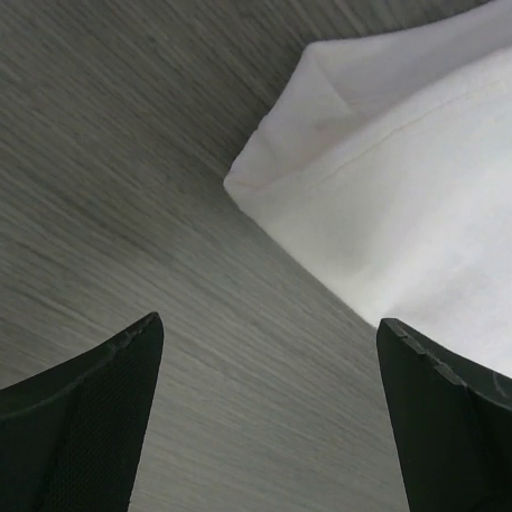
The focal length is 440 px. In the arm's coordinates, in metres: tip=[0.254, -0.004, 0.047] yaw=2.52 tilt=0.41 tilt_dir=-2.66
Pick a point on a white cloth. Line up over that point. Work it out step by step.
White cloth: at (445, 168)
Going straight down, the gripper lands at: (257, 273)
Gap right in the picture ≈ 0.076 m
Gap up in the picture ≈ 0.041 m
Picture right, in the arm's axes = (cos(yaw), sin(yaw)) = (cos(2.52), sin(2.52)) = (-0.813, 0.582)
Picture up, in the arm's axes = (-sin(yaw), cos(yaw)) = (-0.582, -0.813)
Move = gap right × picture right + gap up × picture up = 0.076 × (-0.813, 0.582) + 0.041 × (-0.582, -0.813) = (-0.086, 0.011) m
Goal = tip + move = (0.254, -0.004) + (-0.086, 0.011) = (0.168, 0.007) m
Distance to move = √((-0.086)² + 0.011²) = 0.087 m
Lined up already (within 0.02 m)? 0.087 ≥ 0.02, so no
